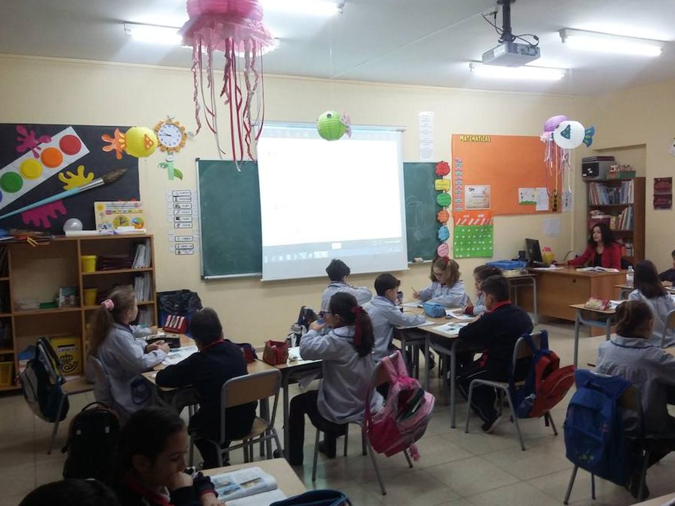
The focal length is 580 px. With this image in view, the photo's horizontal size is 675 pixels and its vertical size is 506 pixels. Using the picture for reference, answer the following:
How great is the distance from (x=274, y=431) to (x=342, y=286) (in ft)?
5.80

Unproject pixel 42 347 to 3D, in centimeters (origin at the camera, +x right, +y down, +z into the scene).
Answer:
(-204, 66, 401)

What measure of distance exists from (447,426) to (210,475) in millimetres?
2605

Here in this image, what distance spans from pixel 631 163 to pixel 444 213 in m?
2.90

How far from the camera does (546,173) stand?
823cm

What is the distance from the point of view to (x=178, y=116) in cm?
596

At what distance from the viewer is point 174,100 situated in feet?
19.5

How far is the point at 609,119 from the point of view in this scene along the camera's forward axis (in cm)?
816

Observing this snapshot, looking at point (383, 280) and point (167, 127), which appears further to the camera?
point (167, 127)

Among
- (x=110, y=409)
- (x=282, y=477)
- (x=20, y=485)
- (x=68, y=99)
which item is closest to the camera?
(x=282, y=477)

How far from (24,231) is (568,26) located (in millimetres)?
5176

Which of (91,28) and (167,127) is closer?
(91,28)

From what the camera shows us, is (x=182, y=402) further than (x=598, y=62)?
No

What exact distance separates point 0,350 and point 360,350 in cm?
365

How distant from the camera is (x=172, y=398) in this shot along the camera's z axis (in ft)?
10.7

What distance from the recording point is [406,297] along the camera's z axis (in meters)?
7.11

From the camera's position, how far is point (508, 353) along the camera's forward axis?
3993mm

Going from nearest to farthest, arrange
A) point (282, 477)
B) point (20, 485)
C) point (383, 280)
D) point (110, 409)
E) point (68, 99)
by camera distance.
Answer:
point (282, 477), point (110, 409), point (20, 485), point (383, 280), point (68, 99)

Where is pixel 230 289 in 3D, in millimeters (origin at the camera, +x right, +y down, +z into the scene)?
(-1167, 403, 6317)

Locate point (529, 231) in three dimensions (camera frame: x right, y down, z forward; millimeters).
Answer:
(2712, -302, 8157)

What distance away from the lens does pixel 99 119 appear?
5646 millimetres

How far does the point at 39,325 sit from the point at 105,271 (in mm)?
880

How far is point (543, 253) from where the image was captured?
7966 millimetres
